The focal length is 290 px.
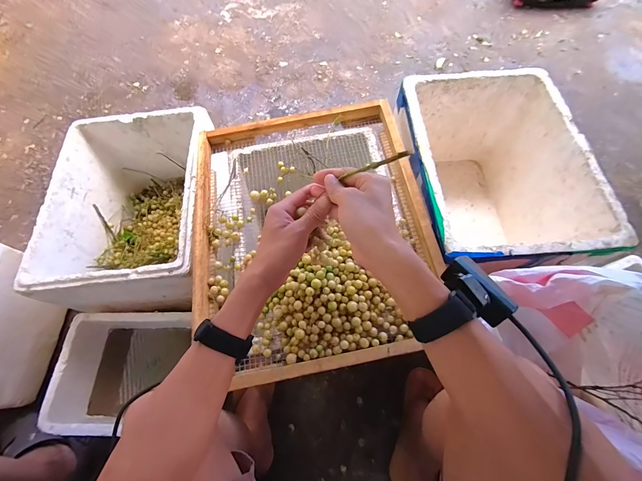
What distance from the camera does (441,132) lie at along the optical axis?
2.802ft

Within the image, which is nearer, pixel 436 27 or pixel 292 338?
pixel 292 338

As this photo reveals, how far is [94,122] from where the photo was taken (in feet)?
2.576

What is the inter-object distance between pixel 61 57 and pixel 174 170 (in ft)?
3.347

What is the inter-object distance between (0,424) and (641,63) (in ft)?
7.964

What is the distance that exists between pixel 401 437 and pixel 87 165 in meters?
1.051

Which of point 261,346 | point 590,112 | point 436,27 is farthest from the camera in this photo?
point 436,27

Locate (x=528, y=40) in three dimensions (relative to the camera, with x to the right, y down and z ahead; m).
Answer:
(0.863, -0.829, 1.217)

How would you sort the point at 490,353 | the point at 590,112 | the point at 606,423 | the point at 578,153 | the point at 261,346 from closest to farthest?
the point at 490,353 < the point at 606,423 < the point at 261,346 < the point at 578,153 < the point at 590,112

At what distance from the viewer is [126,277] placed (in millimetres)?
601

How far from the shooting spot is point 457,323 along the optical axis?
25.4 centimetres

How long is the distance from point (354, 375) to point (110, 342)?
2.150 ft

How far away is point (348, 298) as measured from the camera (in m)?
0.524

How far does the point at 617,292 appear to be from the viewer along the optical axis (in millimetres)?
362

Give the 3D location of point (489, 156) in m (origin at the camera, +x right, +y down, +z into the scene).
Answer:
(0.516, -0.255, 0.895)

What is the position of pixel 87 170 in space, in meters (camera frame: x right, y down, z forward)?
(-0.627, -0.187, 0.789)

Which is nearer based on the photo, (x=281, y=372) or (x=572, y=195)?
(x=281, y=372)

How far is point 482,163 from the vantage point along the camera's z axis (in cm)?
93.9

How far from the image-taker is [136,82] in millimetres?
1198

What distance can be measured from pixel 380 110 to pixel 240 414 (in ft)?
2.641

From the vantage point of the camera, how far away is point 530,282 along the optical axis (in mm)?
423

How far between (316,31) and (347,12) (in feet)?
0.623

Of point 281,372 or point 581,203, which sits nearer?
point 281,372
